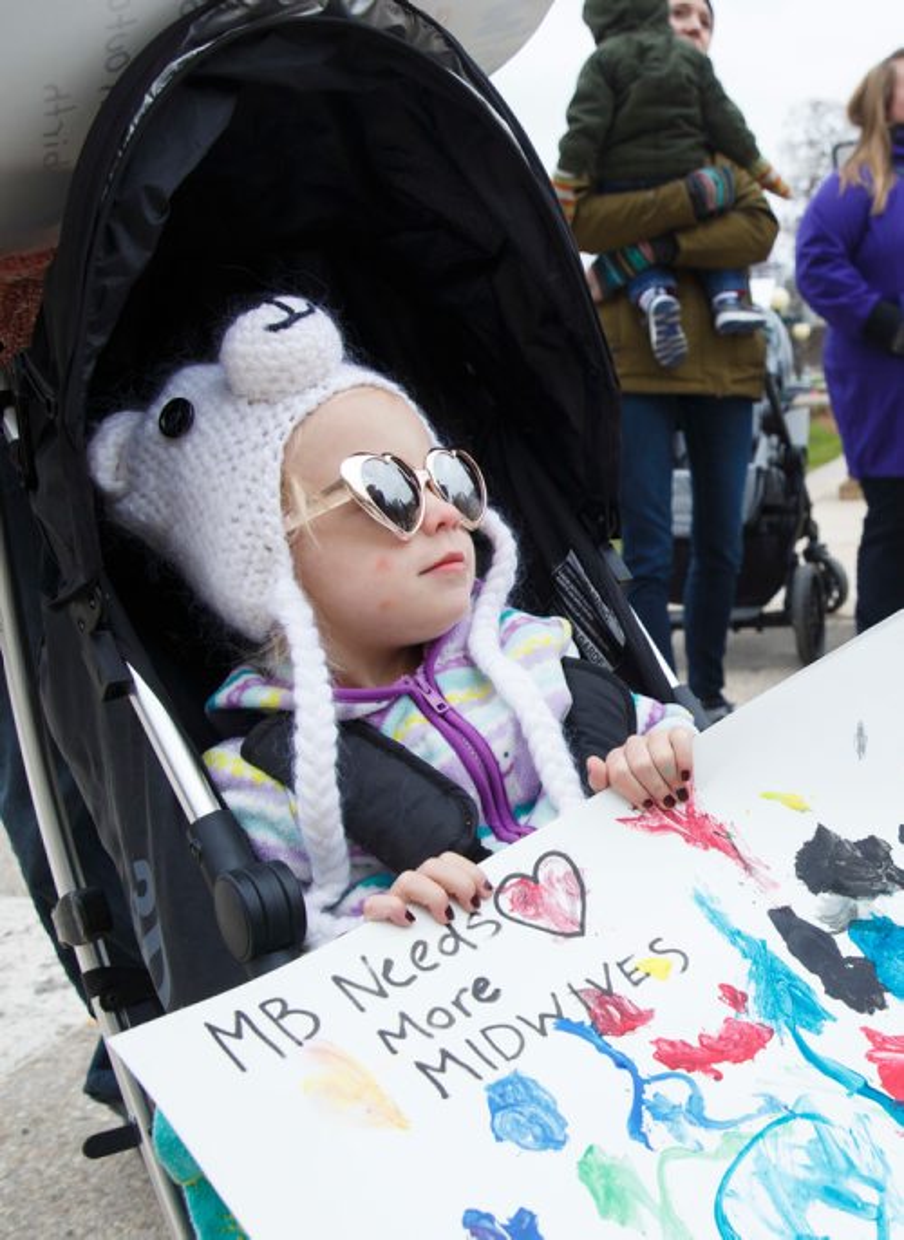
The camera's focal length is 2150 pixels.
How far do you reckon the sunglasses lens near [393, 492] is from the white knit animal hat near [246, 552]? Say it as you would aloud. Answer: Eighty-six millimetres
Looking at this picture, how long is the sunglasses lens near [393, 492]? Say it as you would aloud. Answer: Forty-three millimetres
